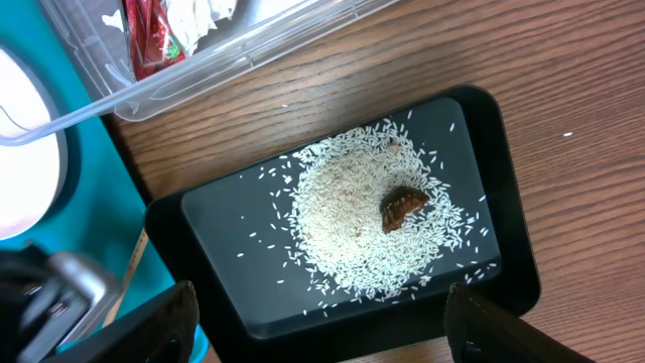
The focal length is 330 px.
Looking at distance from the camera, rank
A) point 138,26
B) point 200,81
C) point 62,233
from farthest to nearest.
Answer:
point 62,233
point 200,81
point 138,26

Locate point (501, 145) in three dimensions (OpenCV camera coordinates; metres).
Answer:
(0.125, -0.024, 0.223)

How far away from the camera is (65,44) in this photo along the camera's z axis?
25.2 cm

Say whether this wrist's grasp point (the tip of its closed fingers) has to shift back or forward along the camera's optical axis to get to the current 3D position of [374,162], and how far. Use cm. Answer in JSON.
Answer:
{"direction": "forward", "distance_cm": 17.1}

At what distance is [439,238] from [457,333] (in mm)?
206

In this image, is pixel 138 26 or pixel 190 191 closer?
pixel 138 26

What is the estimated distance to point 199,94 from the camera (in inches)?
9.96

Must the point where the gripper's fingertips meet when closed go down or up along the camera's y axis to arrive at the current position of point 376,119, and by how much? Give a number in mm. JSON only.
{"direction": "up", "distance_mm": 82}

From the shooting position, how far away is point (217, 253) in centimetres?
30.3

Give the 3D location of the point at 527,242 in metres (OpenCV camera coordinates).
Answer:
(0.152, 0.045, 0.237)

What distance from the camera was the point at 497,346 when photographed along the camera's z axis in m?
0.068

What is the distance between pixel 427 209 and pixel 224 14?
0.213 meters

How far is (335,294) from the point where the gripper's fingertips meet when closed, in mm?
224

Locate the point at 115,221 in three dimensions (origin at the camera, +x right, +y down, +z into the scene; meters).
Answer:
(-0.189, 0.038, 0.301)

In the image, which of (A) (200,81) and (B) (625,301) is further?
(B) (625,301)

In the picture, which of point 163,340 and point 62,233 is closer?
point 163,340

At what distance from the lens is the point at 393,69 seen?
24.9 cm

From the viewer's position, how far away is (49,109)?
258mm

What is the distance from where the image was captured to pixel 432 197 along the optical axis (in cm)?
27.2

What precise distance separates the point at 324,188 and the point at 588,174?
0.213 m

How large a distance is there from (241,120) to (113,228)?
0.163 m

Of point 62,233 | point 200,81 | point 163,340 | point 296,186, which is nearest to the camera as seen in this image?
point 163,340

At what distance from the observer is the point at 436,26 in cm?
23.8

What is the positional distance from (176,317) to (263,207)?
204 mm

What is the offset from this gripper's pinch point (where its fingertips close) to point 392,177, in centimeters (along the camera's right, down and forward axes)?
(6.0, -3.7, 17.3)

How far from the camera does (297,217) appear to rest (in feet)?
0.938

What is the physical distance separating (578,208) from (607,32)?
134 mm
